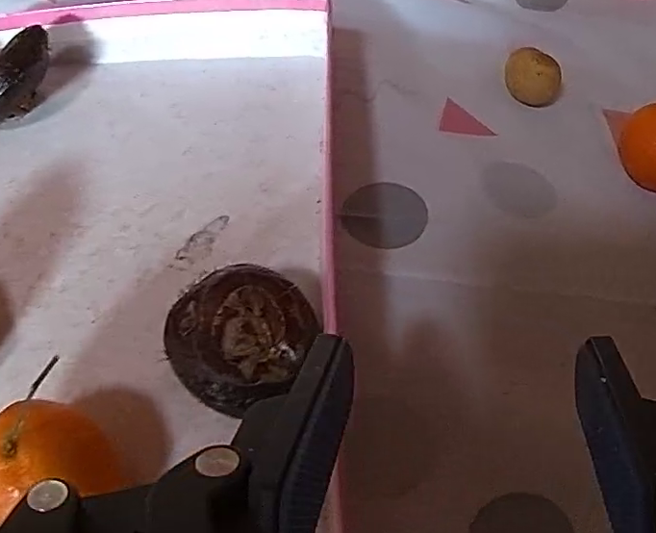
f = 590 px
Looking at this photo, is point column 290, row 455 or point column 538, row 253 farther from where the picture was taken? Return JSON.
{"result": "point column 538, row 253"}
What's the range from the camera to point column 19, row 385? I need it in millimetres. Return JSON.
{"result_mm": 167}
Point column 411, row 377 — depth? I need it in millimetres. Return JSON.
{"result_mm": 172}
